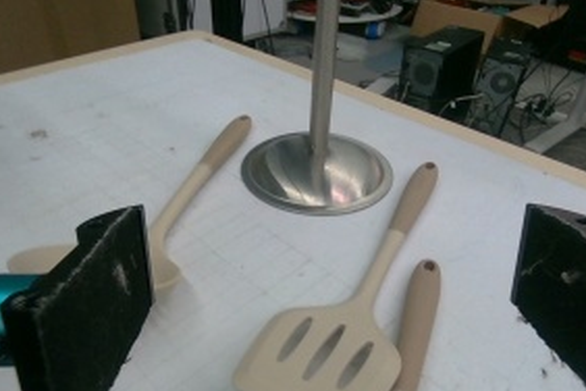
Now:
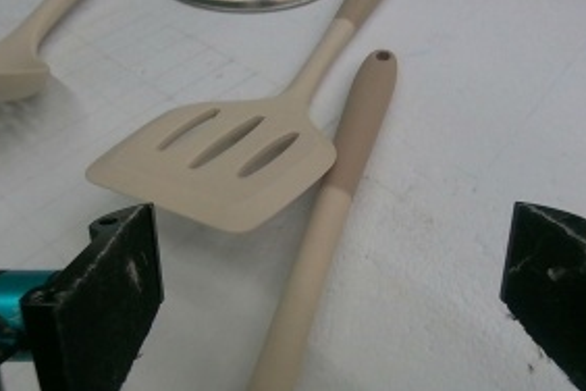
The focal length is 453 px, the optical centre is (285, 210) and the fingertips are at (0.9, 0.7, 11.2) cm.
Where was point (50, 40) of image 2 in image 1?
[169, 234]
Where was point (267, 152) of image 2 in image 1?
[351, 361]
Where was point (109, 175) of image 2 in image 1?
[250, 385]
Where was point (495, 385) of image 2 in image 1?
out of view
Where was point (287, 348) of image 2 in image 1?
out of view
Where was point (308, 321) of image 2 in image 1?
out of view
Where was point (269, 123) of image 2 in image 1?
[349, 331]
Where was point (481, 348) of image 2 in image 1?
out of view
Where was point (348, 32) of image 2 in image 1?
[399, 240]
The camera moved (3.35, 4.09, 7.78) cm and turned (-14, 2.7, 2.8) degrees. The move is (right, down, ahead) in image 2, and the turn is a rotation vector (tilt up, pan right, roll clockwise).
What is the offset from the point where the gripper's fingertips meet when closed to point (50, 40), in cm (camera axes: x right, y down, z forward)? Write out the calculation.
In image 1: (169, 234)
Lens distortion: small
Without the rotation = (169, 234) rotated by (14, -2.7, -2.8) degrees = (142, 128)
Shift in x = 142 − 50 = 92 px
Pixels from centre = 142 − 285 = -143 px
Depth = (focal length × move right − pixels from centre × move ahead) ÷ shift = (453 × 3.35 − (-143) × 7.78) ÷ 92 = (1517.55 − (-1112.54)) ÷ 92 = 2630.09 ÷ 92 = 28.6 cm
Right of the camera ≈ -14.9 cm
Down from the camera ≈ -10.9 cm
Offset = (right, down, depth) − fingertips = (-14.9, -10.9, 28.6) − (0.9, 0.7, 11.2) = (-15.8, -11.6, 17.4) cm
Would the fingertips close on that exact spot? no
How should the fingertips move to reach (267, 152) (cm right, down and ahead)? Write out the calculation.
In image 1: (351, 361)
Lens distortion: small
Without the rotation = (351, 361) rotated by (14, -2.7, -2.8) degrees = (331, 242)
Shift in y = 242 − 152 = 90 px
Pixels from centre = 242 − 210 = 32 px
Depth = (focal length × move down − pixels from centre × move ahead) ÷ shift = (453 × 4.09 − 32 × 7.78) ÷ 90 = (1852.77 − 248.96) ÷ 90 = 1603.81 ÷ 90 = 17.8 cm
Right of the camera = (x − centre x) × depth ÷ focal length = (267 − 285) × 17.8 ÷ 453 = -0.7 cm
Down from the camera = (y − centre y) × depth ÷ focal length = (152 − 210) × 17.8 ÷ 453 = -2.3 cm
Offset = (right, down, depth) − fingertips = (-0.7, -2.3, 17.8) − (0.9, 0.7, 11.2) = (-1.6, -3.0, 6.6) cm
Would the fingertips close on that exact spot? no
